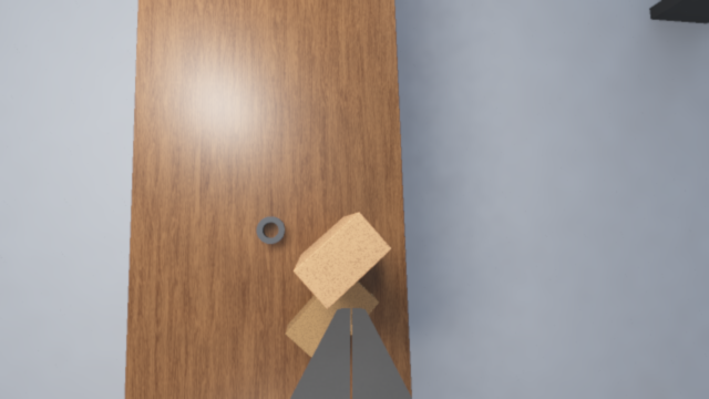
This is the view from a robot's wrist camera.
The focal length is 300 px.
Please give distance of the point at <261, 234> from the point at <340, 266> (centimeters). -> 25.6
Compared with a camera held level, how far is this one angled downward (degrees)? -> 81
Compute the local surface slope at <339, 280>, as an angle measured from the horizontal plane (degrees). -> 0
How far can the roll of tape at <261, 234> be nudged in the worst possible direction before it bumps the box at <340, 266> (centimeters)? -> 5.2
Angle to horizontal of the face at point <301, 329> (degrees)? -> 0
